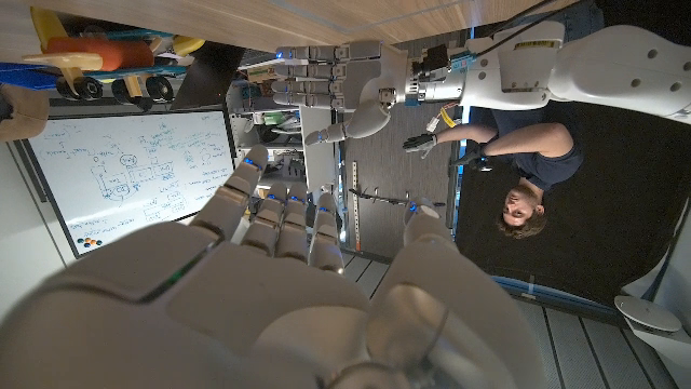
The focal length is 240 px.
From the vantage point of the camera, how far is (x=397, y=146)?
188.3 centimetres

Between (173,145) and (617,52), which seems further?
(173,145)

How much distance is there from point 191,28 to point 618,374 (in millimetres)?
2329

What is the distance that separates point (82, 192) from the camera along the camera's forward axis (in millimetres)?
1432

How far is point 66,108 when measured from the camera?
1323mm

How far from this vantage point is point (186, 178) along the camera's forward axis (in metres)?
1.826

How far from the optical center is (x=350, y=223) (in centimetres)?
230.0

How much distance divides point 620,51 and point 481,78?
125 millimetres

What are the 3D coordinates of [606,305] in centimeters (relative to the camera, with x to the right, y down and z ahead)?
(170.6, 62.2, 154.0)

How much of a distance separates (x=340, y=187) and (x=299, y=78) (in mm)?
1849

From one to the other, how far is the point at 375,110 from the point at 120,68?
2.007ft

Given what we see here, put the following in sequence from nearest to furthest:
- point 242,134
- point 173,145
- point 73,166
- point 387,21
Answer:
point 387,21, point 73,166, point 173,145, point 242,134

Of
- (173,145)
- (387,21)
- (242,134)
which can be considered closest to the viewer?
(387,21)

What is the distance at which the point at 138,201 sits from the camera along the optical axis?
5.383 ft

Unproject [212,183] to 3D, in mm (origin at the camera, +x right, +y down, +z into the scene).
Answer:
(-1060, -132, 1973)

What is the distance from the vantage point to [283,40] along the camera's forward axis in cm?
60.3

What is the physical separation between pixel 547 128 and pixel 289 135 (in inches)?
68.43

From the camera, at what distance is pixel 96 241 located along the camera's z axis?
1.542 meters

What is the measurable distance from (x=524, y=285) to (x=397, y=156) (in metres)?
1.274

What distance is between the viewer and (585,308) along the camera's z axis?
159.4 cm

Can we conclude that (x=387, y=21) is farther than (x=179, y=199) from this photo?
No

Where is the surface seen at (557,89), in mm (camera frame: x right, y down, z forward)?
(261, -124, 288)

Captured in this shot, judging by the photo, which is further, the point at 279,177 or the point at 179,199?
the point at 279,177
